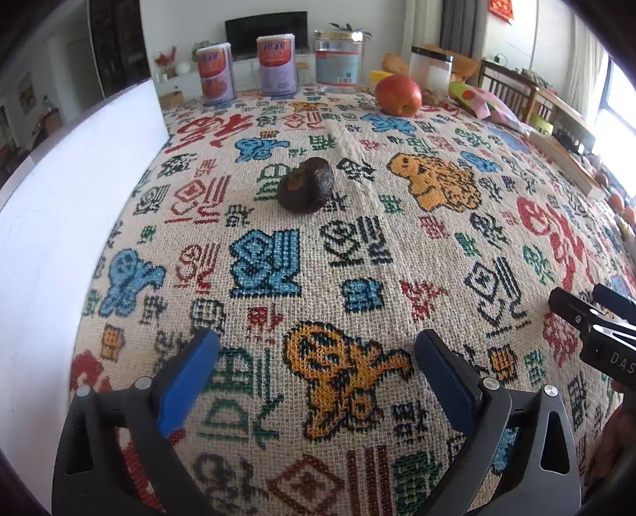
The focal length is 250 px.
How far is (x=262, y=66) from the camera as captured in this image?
31.3cm

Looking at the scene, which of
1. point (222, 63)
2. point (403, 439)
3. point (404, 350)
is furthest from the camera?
point (222, 63)

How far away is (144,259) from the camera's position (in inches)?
5.68

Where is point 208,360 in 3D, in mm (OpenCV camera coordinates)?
(-48, 44, 97)

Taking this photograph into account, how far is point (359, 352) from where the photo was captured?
0.360 ft

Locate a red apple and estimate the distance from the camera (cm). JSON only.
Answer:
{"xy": [399, 95], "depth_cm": 26.0}

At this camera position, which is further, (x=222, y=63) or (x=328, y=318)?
(x=222, y=63)

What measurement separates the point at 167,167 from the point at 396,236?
0.792ft

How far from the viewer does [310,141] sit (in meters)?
0.237

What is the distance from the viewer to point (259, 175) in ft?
0.649

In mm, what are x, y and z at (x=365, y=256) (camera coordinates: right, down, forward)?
(30, -4, 143)

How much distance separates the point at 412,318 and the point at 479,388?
58mm

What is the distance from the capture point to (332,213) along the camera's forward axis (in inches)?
6.59

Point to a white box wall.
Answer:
[71,205]

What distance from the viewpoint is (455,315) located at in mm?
119

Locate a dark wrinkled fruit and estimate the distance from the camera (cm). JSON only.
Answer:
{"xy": [305, 185], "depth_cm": 15.0}

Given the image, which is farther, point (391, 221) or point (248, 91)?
point (248, 91)

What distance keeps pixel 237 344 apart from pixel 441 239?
0.143 metres

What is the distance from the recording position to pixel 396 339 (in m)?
0.112

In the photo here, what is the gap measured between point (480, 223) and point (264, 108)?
1.083 ft
